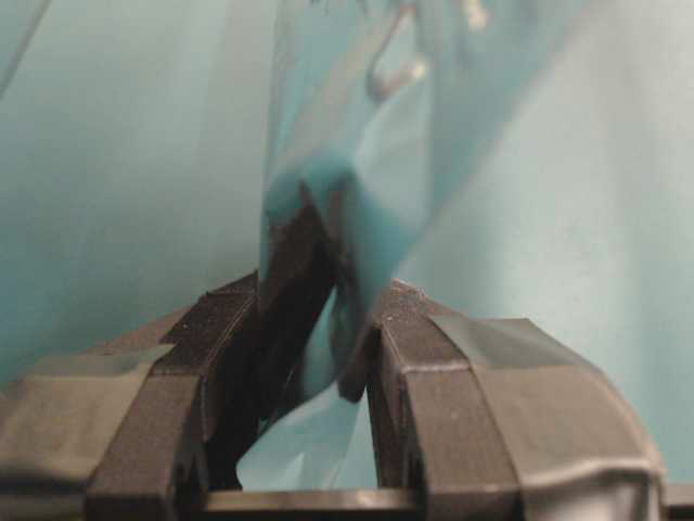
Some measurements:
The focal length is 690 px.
(1) Quick one: depth of pixel 689,241? Tell me briefly.
Solution: It's roughly 196 millimetres from the lens.
(2) Estimate the camera's range to pixel 638,388. Tell me briefly.
Solution: I'd say 172 millimetres.
(3) Camera distance of pixel 141,110? Tell me briefly.
Solution: That's 208 millimetres.
(4) Please determine how far apart pixel 124,50 and pixel 428,428 are. Tell me briefly.
Solution: Just about 187 millimetres.
(5) From this vantage point, how far off is pixel 556,210? Tell me briefly.
Solution: 200 millimetres.
(6) Find the distance between pixel 580,303 and the camera. Tell me briefly.
Solution: 184 millimetres.
(7) How distant is pixel 689,241 from pixel 580,303? Tell me briefly.
Solution: 41 millimetres or so.
